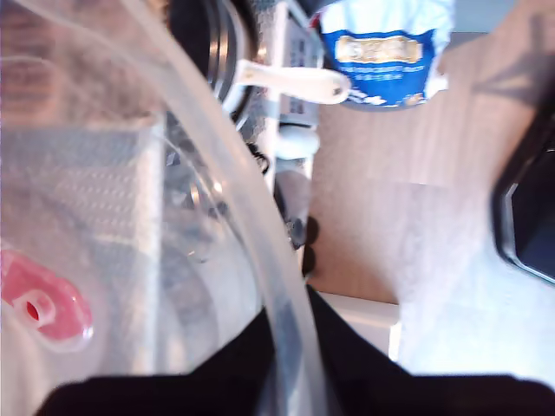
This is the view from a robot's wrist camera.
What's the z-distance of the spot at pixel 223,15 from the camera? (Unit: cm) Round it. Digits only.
45
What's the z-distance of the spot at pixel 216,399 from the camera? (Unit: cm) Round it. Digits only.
5
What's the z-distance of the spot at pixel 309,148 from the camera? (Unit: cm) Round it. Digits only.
76
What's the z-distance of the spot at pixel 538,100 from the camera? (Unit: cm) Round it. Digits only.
85
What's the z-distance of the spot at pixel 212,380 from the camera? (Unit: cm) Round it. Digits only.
6
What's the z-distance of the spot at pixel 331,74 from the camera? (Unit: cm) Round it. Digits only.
44
